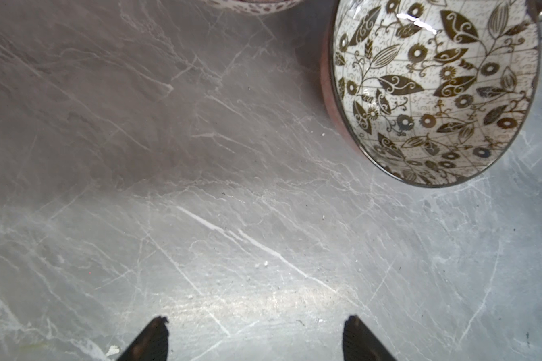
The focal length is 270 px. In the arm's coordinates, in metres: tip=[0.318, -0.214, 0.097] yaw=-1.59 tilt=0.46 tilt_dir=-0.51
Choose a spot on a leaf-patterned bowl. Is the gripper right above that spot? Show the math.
Leaf-patterned bowl: at (432, 67)
Spot straight below the gripper: (228, 254)
Error right in the picture: about 0.130 m
Error up in the picture: about 0.113 m
Picture right, in the arm's axes = (cos(yaw), sin(yaw)) = (cos(-1.59), sin(-1.59)) = (-0.019, -1.000)
Picture up, in the arm's axes = (-sin(yaw), cos(yaw)) = (1.000, -0.019)
Move = error right * picture right + error up * picture up = 0.130 * (-0.019, -1.000) + 0.113 * (1.000, -0.019) = (0.111, -0.132) m
Goal = tip + move = (0.318, -0.214) + (0.111, -0.132) = (0.429, -0.346) m
Distance to move = sqrt(0.111^2 + (-0.132)^2) = 0.172 m
Lined up (within 0.02 m)? 0.172 >= 0.02, so no
